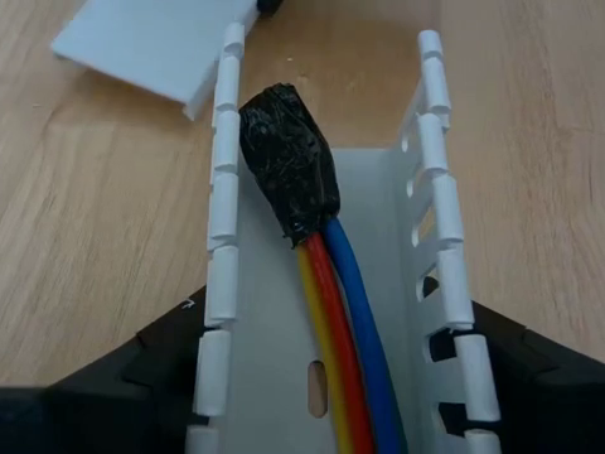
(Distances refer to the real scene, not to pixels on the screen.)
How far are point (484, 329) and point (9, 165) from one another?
13.7cm

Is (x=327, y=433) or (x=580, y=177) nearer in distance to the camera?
(x=327, y=433)

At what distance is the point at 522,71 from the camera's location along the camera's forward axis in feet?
0.527

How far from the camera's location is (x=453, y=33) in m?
0.164

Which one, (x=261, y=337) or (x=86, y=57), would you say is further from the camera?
(x=86, y=57)

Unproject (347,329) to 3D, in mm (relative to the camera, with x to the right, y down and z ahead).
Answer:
(10, 24, 97)

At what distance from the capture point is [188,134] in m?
0.132

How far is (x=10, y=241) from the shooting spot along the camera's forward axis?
11.1 cm

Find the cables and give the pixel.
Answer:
(339,315)

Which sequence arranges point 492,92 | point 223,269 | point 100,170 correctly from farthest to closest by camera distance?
point 492,92, point 100,170, point 223,269

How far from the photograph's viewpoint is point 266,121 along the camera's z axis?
105 mm

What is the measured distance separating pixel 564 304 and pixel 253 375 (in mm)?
93

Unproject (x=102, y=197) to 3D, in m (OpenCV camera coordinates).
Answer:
(-0.061, -0.009, 0.120)

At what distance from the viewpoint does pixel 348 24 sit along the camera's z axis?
6.31 inches

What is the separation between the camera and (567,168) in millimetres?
144

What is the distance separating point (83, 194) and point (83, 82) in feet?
0.145

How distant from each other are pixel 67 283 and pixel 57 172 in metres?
0.037

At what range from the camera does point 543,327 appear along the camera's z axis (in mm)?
120
